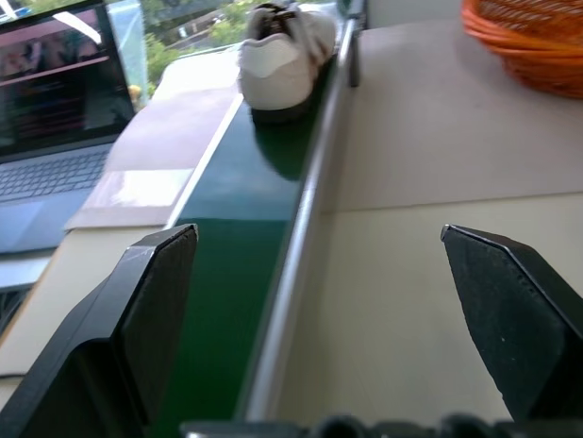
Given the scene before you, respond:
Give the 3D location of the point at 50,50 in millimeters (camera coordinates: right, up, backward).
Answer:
(-368, 258, -560)

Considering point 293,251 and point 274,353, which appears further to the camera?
point 293,251

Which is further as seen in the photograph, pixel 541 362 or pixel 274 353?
pixel 274 353

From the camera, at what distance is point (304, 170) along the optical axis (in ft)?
0.809

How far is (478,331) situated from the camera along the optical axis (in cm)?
8.5

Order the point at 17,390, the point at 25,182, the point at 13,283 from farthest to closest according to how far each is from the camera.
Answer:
1. the point at 25,182
2. the point at 13,283
3. the point at 17,390

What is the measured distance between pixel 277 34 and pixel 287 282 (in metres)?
0.196

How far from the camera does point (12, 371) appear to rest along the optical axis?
26.1 cm

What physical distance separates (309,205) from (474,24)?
288 mm

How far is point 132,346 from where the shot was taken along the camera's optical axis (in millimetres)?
62

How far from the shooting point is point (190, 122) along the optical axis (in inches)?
18.31

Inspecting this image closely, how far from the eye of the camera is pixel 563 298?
65 millimetres

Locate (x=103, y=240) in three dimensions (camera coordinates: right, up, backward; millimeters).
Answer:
(-173, -20, -340)

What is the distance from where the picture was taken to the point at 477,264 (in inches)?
3.39

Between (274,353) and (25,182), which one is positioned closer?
(274,353)

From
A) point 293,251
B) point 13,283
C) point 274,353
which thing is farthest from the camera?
point 13,283

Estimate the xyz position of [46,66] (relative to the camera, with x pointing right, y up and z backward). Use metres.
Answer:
(-0.378, 0.236, -0.566)

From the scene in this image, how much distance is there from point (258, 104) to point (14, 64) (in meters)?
0.520

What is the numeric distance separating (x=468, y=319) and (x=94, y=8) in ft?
2.101

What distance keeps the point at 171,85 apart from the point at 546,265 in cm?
58.6

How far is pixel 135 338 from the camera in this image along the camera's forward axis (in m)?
0.063

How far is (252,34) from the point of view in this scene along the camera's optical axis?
293 mm

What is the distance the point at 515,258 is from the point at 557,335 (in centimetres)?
1.7
